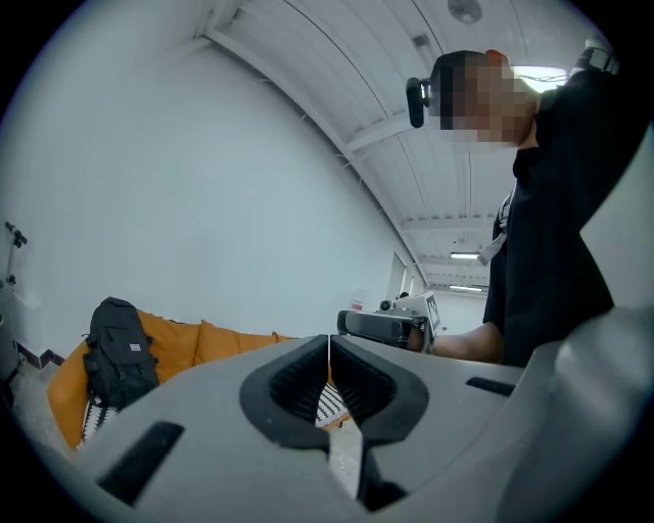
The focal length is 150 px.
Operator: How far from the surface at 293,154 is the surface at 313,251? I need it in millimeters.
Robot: Around 938 mm
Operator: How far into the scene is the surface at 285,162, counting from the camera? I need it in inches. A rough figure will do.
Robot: Around 47 in
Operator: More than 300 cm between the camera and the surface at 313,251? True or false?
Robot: False
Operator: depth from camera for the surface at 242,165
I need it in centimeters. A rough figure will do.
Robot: Around 94 cm
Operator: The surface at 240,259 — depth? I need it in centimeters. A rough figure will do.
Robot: Around 99 cm
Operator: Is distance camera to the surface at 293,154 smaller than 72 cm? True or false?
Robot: False
